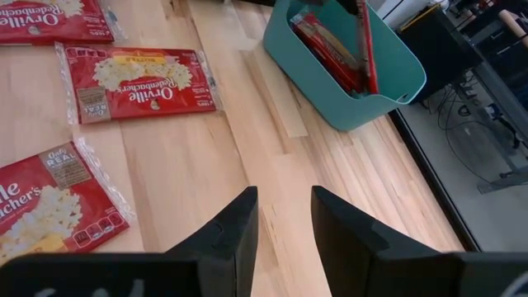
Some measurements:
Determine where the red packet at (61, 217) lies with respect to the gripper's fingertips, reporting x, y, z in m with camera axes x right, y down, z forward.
(-0.188, 0.041, 0.125)
